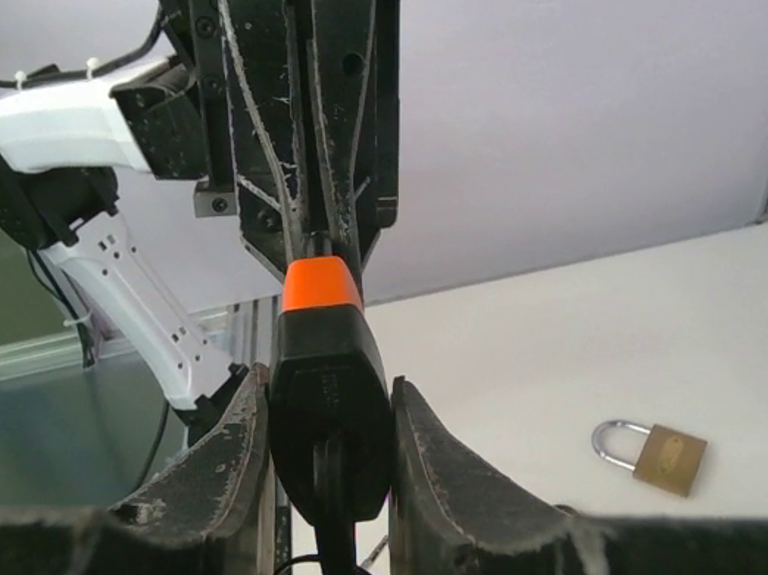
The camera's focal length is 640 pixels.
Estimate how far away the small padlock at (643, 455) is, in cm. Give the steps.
Actual size ~ 5.7 cm
Edge pixels: (636, 478), (654, 426)
Size in pixels = sqrt((654 - 636)**2 + (478 - 426)**2) = 55 px
Distance = focal length * actual size / size in pixels = 640 * 5.7 / 55 = 66.3 cm
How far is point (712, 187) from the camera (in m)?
0.892
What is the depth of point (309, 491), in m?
0.126
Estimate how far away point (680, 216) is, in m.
0.919
